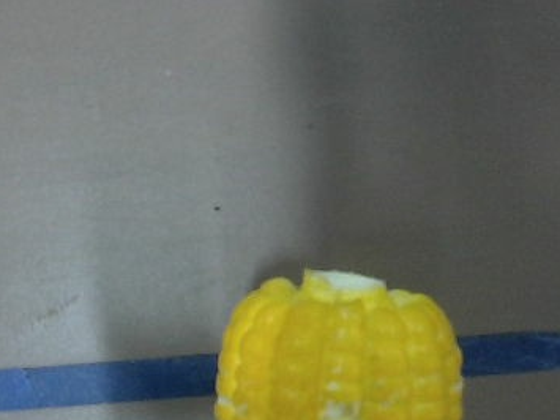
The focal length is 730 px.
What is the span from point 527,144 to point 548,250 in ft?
0.086

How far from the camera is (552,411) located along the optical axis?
0.588 feet

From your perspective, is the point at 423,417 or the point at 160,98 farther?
the point at 160,98

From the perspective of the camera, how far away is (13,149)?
0.566ft

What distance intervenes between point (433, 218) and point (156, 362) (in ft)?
0.246

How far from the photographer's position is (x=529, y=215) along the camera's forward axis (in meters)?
0.177

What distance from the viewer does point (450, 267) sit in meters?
0.177

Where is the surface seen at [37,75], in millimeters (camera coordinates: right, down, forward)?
(-57, -32, 172)

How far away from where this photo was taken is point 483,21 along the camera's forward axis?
0.576 feet

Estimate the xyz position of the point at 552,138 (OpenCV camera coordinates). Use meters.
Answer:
(0.066, -0.017, 0.177)

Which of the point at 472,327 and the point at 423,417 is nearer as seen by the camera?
the point at 423,417

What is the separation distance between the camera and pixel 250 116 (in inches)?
6.86

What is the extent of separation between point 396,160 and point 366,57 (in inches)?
1.00

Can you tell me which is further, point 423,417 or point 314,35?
point 314,35

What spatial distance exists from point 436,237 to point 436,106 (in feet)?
0.103

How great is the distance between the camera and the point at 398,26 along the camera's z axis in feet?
0.573

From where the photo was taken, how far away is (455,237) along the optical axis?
0.580 ft

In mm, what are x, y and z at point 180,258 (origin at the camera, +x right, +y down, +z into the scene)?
(-24, 12, 175)

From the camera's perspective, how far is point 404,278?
6.96 inches

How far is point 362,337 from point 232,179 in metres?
0.055
